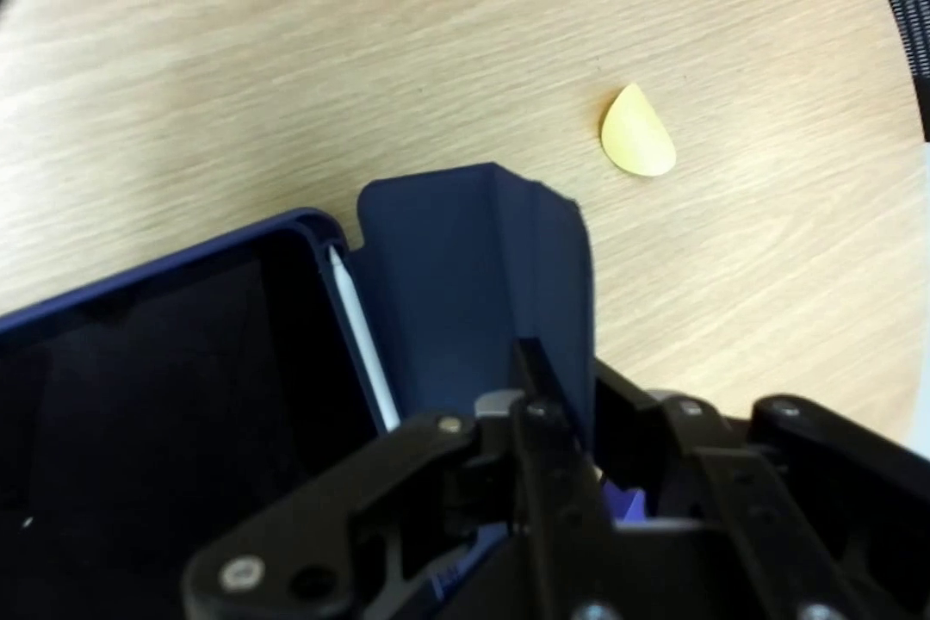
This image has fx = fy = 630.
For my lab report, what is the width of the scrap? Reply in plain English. In reality, the scrap is 3.7 centimeters wide.
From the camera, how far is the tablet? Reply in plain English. Looking through the camera, the tablet is about 25.2 centimeters away.
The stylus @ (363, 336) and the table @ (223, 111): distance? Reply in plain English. A straight line from the stylus to the table would be 11.0 centimeters long.
